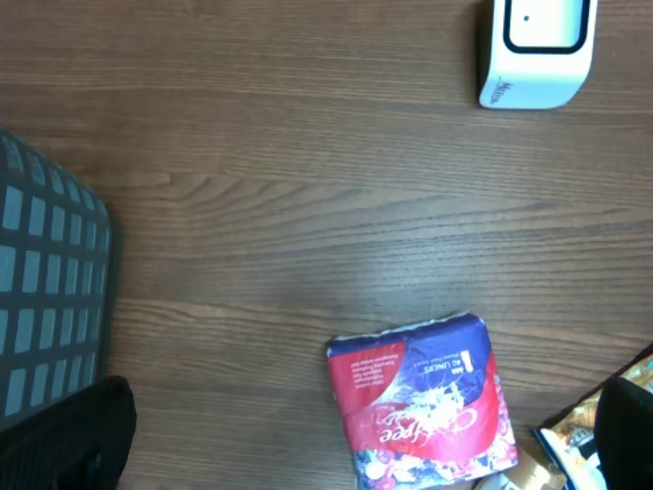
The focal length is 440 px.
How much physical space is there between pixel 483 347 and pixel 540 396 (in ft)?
0.316

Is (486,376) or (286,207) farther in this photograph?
(286,207)

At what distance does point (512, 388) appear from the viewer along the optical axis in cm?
39.5

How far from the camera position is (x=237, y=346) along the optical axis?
418mm

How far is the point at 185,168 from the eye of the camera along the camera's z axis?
0.448m

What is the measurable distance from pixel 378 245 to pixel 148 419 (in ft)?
0.872

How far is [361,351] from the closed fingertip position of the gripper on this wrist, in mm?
269

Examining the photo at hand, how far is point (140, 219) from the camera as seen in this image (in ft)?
1.452

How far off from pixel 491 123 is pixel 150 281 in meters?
0.369

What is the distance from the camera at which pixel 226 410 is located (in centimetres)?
41.1

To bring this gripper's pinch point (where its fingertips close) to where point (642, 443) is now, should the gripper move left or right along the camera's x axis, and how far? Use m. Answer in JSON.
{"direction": "right", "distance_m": 0.048}

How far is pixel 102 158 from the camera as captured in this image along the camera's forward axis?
45.5 centimetres

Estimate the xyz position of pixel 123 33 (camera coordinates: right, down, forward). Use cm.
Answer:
(-21.2, -22.1, 47.4)

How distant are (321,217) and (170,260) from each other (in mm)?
151

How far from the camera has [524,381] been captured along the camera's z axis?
39.5cm

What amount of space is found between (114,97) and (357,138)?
251 millimetres

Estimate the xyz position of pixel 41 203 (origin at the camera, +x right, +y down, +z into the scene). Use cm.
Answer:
(-18.5, -2.7, 29.9)

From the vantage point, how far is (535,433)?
384mm

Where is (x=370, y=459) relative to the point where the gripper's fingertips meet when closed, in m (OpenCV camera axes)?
(0.029, 0.133, 0.246)

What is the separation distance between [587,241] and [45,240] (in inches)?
17.72

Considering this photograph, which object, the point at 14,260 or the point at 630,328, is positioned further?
the point at 630,328

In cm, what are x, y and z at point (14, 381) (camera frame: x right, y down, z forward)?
(-18.8, 8.2, 27.8)

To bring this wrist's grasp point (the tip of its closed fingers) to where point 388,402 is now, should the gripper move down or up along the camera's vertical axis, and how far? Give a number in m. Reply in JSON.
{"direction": "down", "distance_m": 0.090}

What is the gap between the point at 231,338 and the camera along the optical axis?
1.376 feet

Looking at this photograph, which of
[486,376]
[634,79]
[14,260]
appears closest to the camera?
[14,260]

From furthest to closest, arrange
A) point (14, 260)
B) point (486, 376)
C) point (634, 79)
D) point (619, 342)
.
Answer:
point (634, 79) → point (619, 342) → point (486, 376) → point (14, 260)

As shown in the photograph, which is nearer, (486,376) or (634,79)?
(486,376)
